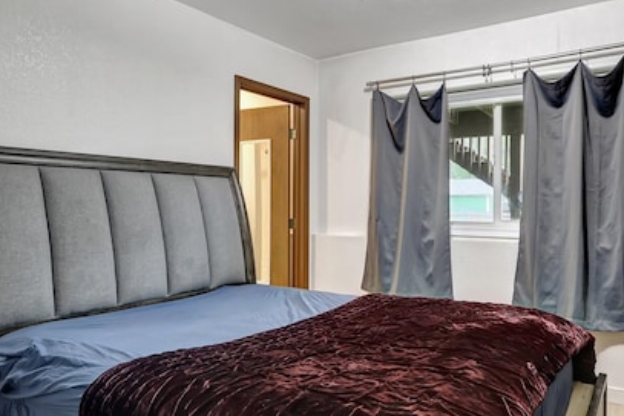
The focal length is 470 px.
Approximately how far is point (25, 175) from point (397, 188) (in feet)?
7.92

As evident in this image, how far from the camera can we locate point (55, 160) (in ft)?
8.33

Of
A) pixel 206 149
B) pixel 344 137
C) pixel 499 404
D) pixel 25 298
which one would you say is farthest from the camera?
pixel 344 137

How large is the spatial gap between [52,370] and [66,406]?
0.18m

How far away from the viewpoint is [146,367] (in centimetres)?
151

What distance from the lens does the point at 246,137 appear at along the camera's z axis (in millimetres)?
4650

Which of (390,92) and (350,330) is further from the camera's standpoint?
(390,92)

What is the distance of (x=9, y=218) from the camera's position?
228 cm

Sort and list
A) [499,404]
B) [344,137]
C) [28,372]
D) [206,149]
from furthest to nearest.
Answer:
[344,137]
[206,149]
[28,372]
[499,404]

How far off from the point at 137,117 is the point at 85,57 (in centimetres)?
41

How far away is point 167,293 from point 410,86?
235 centimetres

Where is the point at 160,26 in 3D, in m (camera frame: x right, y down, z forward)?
(-0.93, -1.13, 3.10)

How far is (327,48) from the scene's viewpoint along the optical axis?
3981 mm

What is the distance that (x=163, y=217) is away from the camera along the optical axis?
293cm

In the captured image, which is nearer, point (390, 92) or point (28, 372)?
point (28, 372)

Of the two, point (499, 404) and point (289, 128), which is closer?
point (499, 404)

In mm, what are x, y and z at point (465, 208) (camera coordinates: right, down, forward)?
(1205, 0, 3560)

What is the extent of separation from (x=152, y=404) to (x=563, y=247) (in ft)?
8.47

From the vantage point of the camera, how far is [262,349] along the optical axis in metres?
1.66

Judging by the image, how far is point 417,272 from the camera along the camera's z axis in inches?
140

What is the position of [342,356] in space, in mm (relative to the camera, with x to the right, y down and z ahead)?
(105, 478, 1513)

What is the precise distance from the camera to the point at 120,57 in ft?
9.49

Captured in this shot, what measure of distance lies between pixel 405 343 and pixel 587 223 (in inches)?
73.2
